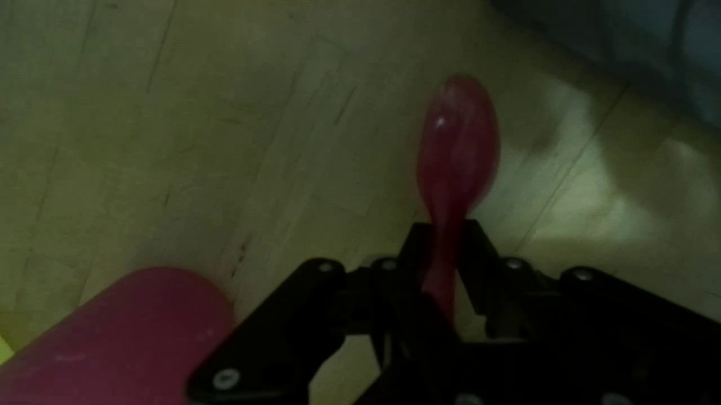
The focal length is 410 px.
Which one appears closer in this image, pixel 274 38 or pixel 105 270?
pixel 274 38

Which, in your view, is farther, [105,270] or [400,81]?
[105,270]

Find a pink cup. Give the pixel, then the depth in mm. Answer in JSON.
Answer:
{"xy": [130, 337], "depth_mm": 124}

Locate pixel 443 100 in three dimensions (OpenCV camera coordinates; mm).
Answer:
(28, -36, 146)

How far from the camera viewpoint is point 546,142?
16.5 cm

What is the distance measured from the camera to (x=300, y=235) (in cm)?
17.5

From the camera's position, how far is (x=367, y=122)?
0.158 m

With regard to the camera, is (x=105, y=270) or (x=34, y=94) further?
(x=105, y=270)

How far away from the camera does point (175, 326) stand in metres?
0.139

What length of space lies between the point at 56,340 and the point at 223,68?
0.100 metres

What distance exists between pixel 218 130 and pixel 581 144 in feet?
0.468

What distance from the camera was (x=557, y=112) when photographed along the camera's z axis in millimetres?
160

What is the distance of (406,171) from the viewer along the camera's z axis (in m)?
0.166

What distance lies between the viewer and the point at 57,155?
0.157m

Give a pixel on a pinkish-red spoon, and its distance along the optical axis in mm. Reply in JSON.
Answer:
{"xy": [459, 140], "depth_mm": 145}

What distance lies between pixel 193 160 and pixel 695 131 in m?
0.199

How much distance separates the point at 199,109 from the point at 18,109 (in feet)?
0.211

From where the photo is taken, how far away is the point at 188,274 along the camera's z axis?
0.172 meters

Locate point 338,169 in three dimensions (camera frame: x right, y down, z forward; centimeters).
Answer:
(-1.0, -1.4, 16.5)
